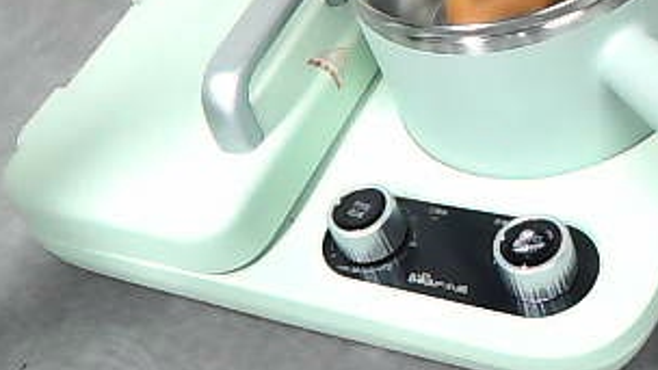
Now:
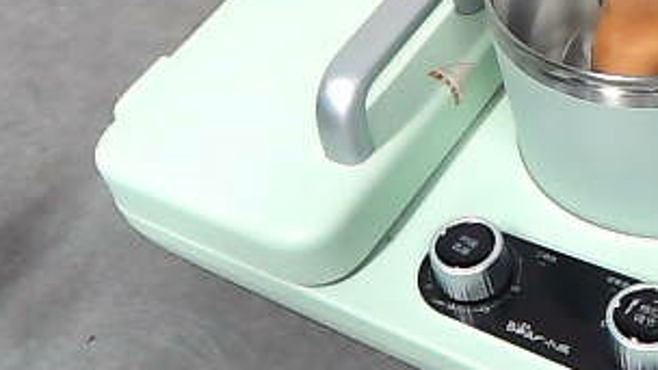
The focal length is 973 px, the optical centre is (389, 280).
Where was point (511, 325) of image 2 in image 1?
[413, 277]
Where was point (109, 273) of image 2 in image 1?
[35, 303]
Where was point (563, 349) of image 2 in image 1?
[462, 290]
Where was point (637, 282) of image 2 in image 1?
[519, 218]
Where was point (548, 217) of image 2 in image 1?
[436, 176]
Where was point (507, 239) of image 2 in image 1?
[401, 201]
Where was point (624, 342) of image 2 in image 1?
[514, 272]
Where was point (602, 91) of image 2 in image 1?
[462, 43]
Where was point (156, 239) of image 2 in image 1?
[74, 258]
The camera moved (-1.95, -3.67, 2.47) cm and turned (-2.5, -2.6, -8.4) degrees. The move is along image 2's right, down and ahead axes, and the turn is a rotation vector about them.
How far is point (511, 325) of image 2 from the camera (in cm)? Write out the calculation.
Match in image 1: (413, 277)
Lens distortion: small
With the camera's turn undone = (413, 277) rotated by (2.5, 2.6, 8.4) degrees = (460, 241)
Parallax in y = 241 − 325 = -84 px
Pixels from centre = 241 − 280 = -39 px
Depth = (focal length × move down − pixels from centre × move ahead) ÷ parallax = (973 × (-3.67) − (-39) × 2.47) ÷ (-84) = (-3570.91 − (-96.33)) ÷ (-84) = -3474.58 ÷ (-84) = 41.4 cm
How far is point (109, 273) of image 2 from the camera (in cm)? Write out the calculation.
Match in image 1: (35, 303)
Lens distortion: small
With the camera's turn undone = (35, 303) rotated by (2.5, 2.6, 8.4) degrees = (87, 213)
Parallax in y = 213 − 273 = -60 px
Pixels from centre = 213 − 280 = -67 px
Depth = (focal length × move down − pixels from centre × move ahead) ÷ parallax = (973 × (-3.67) − (-67) × 2.47) ÷ (-60) = (-3570.91 − (-165.49)) ÷ (-60) = -3405.42 ÷ (-60) = 56.8 cm
